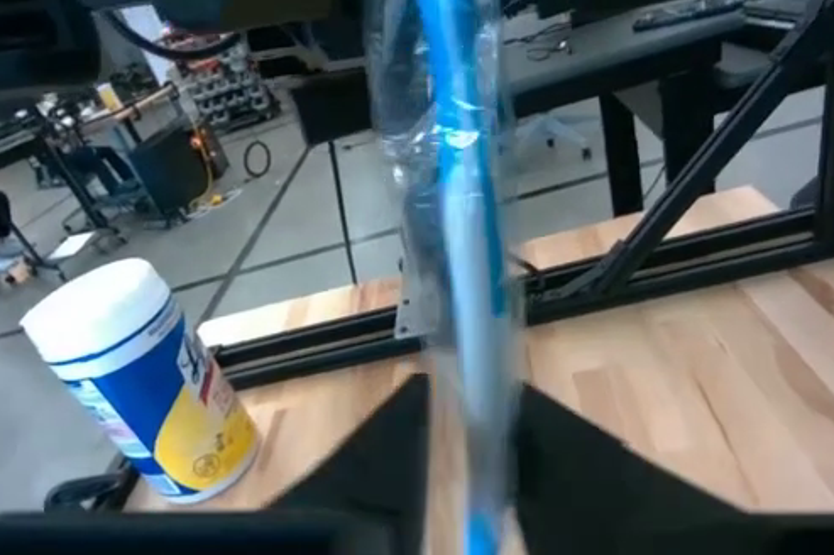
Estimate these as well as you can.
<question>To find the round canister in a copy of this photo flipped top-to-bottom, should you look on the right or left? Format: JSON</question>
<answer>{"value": "left"}</answer>
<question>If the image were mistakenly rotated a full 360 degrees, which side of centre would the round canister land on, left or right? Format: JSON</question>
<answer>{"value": "left"}</answer>
